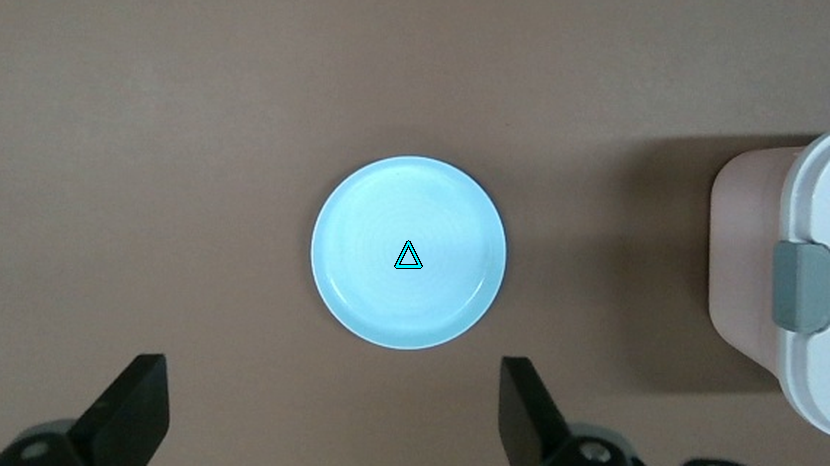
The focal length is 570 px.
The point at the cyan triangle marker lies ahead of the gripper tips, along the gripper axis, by fifteen inches.
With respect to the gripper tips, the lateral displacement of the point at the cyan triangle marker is two inches right.
